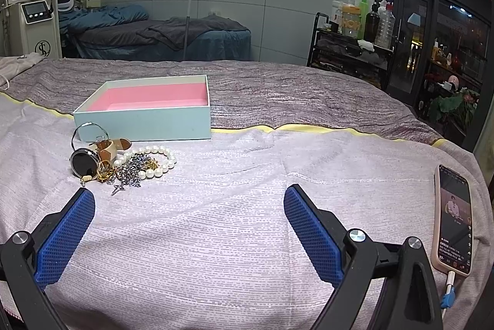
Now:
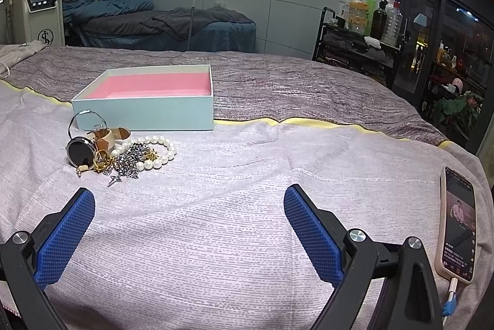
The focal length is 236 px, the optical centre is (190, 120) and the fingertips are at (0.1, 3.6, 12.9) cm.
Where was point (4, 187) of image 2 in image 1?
[10, 197]
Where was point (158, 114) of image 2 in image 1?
[157, 125]
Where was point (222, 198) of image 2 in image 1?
[221, 203]
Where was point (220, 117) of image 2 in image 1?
[218, 126]
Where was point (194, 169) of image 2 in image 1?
[193, 176]
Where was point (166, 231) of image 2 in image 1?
[169, 235]
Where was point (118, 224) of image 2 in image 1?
[123, 230]
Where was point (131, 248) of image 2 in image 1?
[136, 252]
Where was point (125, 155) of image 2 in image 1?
[127, 165]
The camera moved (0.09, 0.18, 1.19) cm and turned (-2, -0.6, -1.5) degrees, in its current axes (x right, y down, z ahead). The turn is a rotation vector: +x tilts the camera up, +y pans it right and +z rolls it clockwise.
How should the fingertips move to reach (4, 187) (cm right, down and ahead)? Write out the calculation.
Match in image 1: (10, 197)
Lens distortion: too large to triangulate
Depth ≈ 20.5 cm
Right of the camera ≈ -22.0 cm
Down from the camera ≈ 7.9 cm
From the fingertips = (right, down, depth) - fingertips = (-22.0, 7.9, 20.5) - (0.1, 3.6, 12.9) = (-22.1, 4.3, 7.6) cm
Would closing now pinch that exact spot? no
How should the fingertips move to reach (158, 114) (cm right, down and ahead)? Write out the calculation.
Match in image 1: (157, 125)
Lens distortion: small
Without the rotation = (157, 125) rotated by (2, 0.6, 1.5) degrees = (160, 116)
Disparity in x = 160 - 158 = 2 px, too small to triangulate
Depth ≈ 30.2 cm
Right of the camera = (x - centre x) · depth / focal length = (158 - 190) · 30.2 / 236 = -4.1 cm
Down from the camera = (y - centre y) · depth / focal length = (114 - 120) · 30.2 / 236 = -0.8 cm
From the fingertips = (right, down, depth) - fingertips = (-4.1, -0.8, 30.2) - (0.1, 3.6, 12.9) = (-4.2, -4.4, 17.3) cm
Would closing now pinch that exact spot? no
